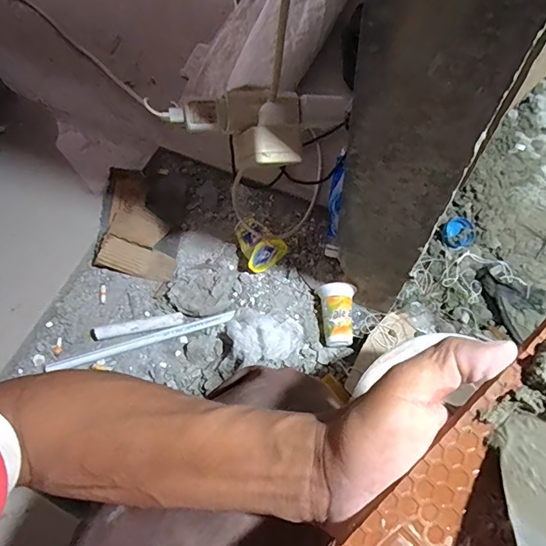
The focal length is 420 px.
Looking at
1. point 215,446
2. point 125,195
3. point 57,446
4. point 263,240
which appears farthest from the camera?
point 125,195

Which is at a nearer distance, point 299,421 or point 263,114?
point 299,421

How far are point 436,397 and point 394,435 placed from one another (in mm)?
32

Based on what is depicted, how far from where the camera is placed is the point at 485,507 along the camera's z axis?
20.6 centimetres

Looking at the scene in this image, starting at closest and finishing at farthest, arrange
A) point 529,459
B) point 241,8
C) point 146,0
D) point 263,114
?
point 529,459, point 263,114, point 241,8, point 146,0

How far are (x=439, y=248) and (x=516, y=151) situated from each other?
1.045ft

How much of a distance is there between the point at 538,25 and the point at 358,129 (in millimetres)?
159

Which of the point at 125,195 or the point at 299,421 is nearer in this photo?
the point at 299,421

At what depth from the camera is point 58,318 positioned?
2.447ft

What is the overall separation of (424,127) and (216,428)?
29.5 cm

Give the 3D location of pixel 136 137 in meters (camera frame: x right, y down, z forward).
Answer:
(-0.286, -0.283, 0.887)

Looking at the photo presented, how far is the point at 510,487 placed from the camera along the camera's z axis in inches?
7.55

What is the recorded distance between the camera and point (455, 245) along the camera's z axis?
813 mm

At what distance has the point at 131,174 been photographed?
0.819 meters

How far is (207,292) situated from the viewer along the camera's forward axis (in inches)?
28.75

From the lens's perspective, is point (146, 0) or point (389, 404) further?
point (146, 0)

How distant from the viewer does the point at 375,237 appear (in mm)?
546

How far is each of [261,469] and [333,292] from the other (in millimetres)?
486

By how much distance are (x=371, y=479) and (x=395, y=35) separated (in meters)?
0.291

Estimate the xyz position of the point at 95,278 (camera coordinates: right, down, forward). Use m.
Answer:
(-0.324, 0.010, 0.773)

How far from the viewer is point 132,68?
0.959 metres

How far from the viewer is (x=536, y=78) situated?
2.689 ft

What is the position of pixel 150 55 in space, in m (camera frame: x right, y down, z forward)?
(-0.278, -0.496, 0.968)
